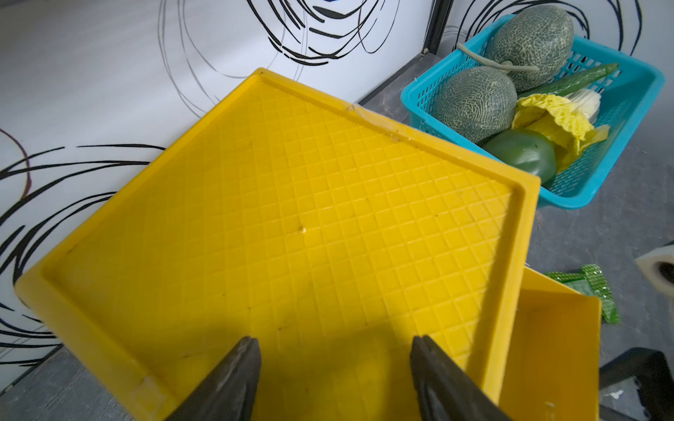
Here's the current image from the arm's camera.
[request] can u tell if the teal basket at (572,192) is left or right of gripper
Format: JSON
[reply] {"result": "right"}
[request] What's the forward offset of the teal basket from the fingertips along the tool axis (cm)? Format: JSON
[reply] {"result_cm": 20.0}
